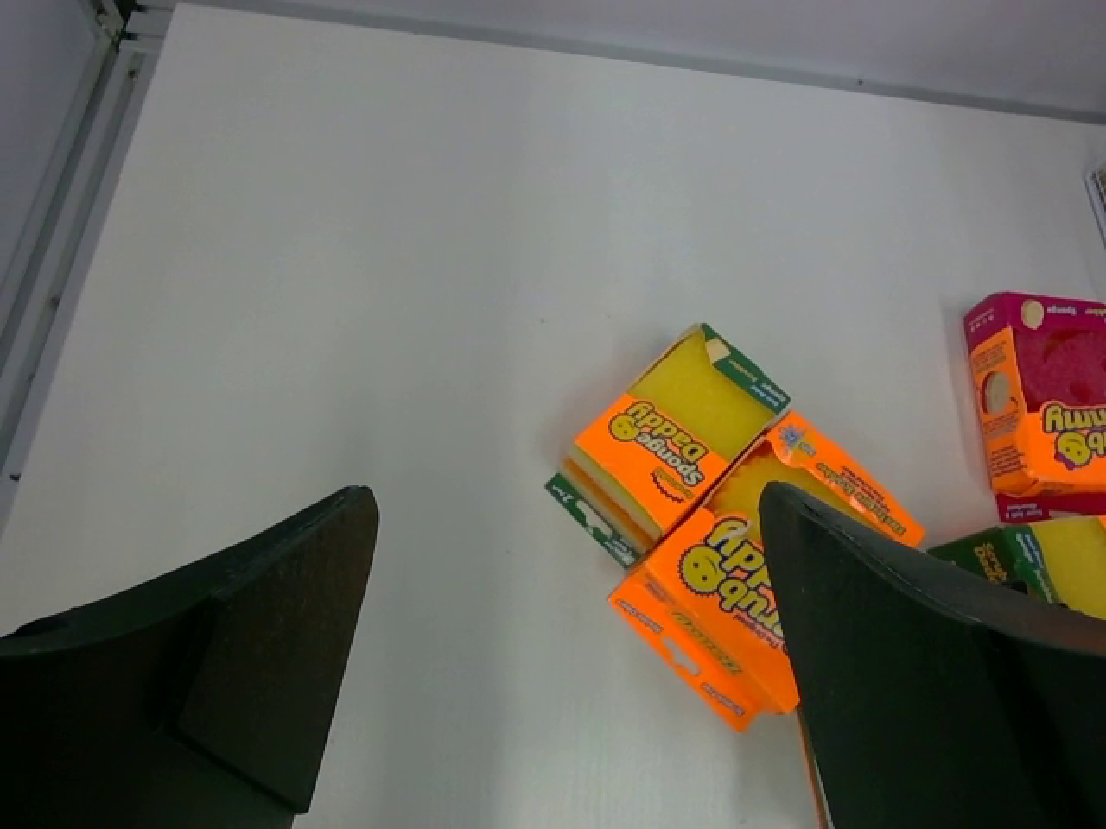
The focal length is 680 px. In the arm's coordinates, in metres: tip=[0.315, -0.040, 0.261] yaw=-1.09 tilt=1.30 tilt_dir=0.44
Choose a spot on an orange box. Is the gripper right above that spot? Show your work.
Orange box: at (654, 453)
Where the gripper would land: (506, 635)
Gap right in the image ≈ 0.074 m
Gap up in the image ≈ 0.090 m
Image right, in the arm's axes = (cos(yaw), sin(yaw)) = (cos(-1.09), sin(-1.09)) = (0.462, -0.887)
Image up, in the arm's axes = (-sin(yaw), cos(yaw)) = (0.887, 0.462)
Move = gap right × image right + gap up × image up = 0.074 × (0.462, -0.887) + 0.090 × (0.887, 0.462) = (0.114, -0.024) m
Target = tip + move = (0.315, -0.040) + (0.114, -0.024) = (0.429, -0.064) m
Distance to move = √(0.114² + (-0.024)²) = 0.116 m
Lined up (within 0.02 m)? 0.116 ≥ 0.02, so no
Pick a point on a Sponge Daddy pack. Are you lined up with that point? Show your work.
Sponge Daddy pack: at (1039, 346)
Where the gripper would land: (506, 635)
Gap right in the image ≈ 0.341 m
Gap up in the image ≈ 0.182 m
Image right, in the arm's axes = (cos(yaw), sin(yaw)) = (cos(-1.09), sin(-1.09)) = (0.462, -0.887)
Image up, in the arm's axes = (-sin(yaw), cos(yaw)) = (0.887, 0.462)
Move = gap right × image right + gap up × image up = 0.341 × (0.462, -0.887) + 0.182 × (0.887, 0.462) = (0.319, -0.218) m
Target = tip + move = (0.315, -0.040) + (0.319, -0.218) = (0.634, -0.258) m
Distance to move = √(0.319² + (-0.218)²) = 0.386 m
Lined up (within 0.02 m)? 0.386 ≥ 0.02, so no
